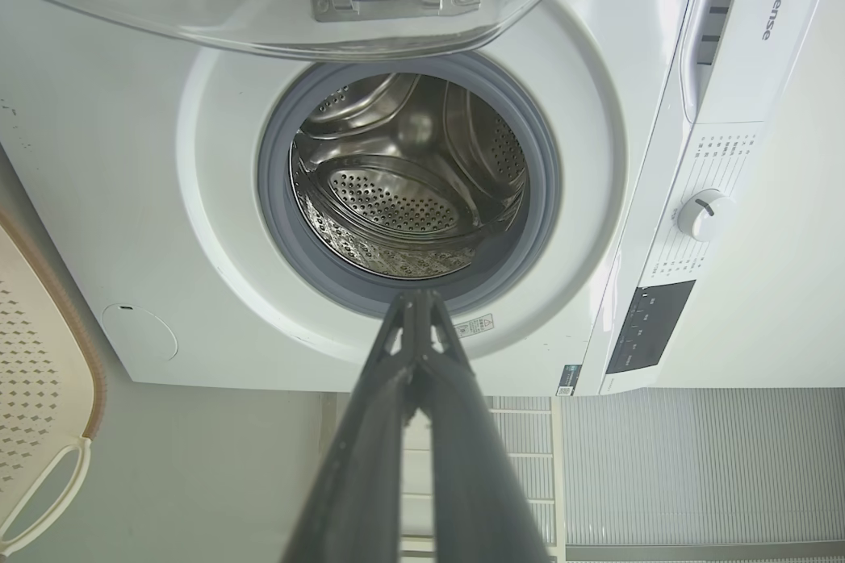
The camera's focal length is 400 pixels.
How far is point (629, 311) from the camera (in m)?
0.525
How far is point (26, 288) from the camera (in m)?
0.368
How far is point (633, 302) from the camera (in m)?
0.516
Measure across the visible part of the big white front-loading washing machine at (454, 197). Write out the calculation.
Real size ≈ 82.5 cm
Edge pixels: (31, 197), (737, 197)
Apparent size = 737 - 31 = 706 px
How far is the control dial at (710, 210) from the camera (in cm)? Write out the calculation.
Real size ≈ 5.9 cm
Edge pixels: (688, 236), (724, 194)
Apparent size = sqrt((724 - 688)^2 + (236 - 194)^2) = 55 px
Distance from the camera = focal length * real size / apparent size = 400 * 5.9 / 55 = 42.9 cm
